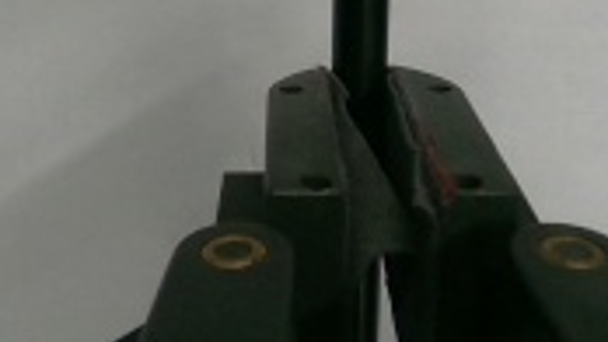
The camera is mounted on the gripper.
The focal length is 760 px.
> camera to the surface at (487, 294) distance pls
Around 8.1 cm.
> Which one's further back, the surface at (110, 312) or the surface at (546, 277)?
That's the surface at (110, 312).
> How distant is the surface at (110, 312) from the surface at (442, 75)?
Approximately 7.6 cm.
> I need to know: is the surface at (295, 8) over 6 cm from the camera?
Yes
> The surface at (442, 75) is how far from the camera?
Roughly 14.7 cm from the viewpoint.
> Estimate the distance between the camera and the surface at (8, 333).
Around 13.4 cm.
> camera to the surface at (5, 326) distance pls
13.4 cm from the camera.
